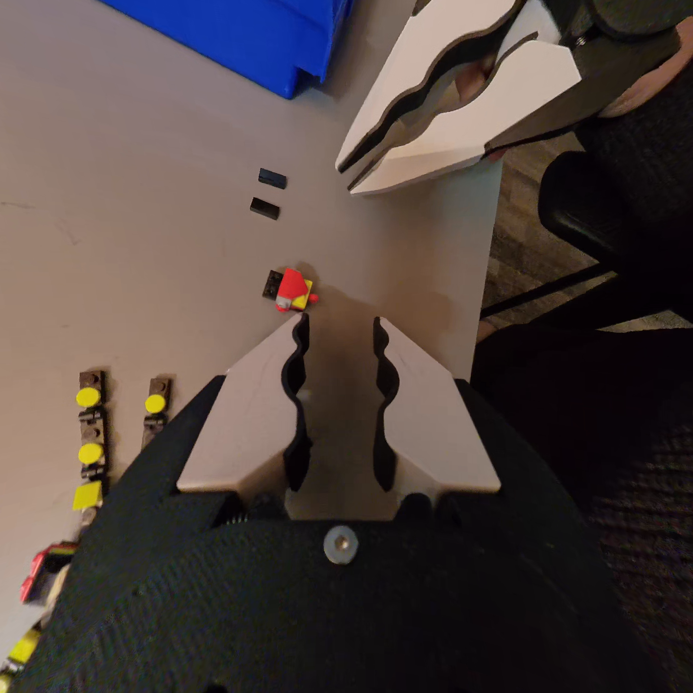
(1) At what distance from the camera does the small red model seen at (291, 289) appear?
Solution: The small red model seen at (291, 289) sits 6.1 in from the camera.
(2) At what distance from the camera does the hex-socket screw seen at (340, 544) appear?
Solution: The hex-socket screw seen at (340, 544) sits 2.1 in from the camera.
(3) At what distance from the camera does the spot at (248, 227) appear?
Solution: The spot at (248, 227) sits 6.8 in from the camera.
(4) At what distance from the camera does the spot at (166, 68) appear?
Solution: The spot at (166, 68) sits 6.8 in from the camera.
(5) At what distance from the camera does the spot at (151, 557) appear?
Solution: The spot at (151, 557) sits 2.0 in from the camera.
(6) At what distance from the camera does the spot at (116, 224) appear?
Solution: The spot at (116, 224) sits 5.9 in from the camera.
